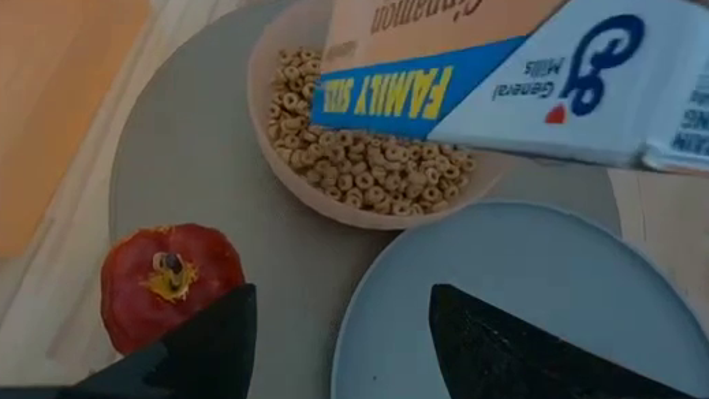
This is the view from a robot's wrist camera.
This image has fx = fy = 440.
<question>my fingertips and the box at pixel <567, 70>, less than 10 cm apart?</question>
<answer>Yes.</answer>
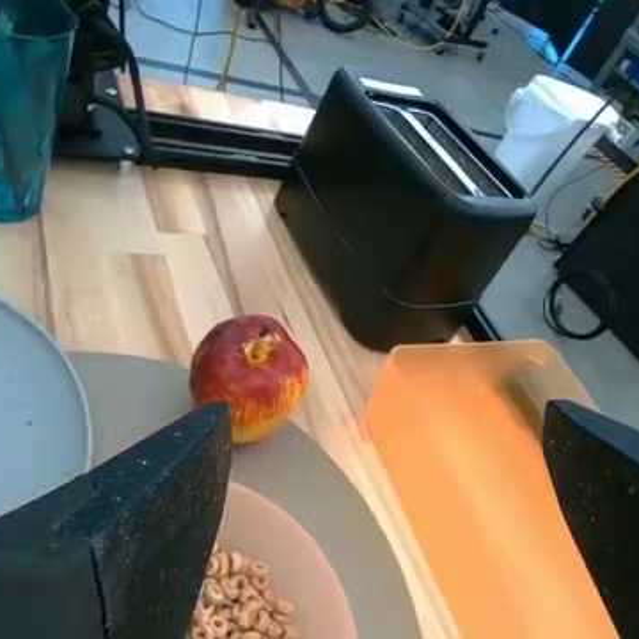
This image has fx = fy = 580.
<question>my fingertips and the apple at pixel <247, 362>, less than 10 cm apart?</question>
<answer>No.</answer>
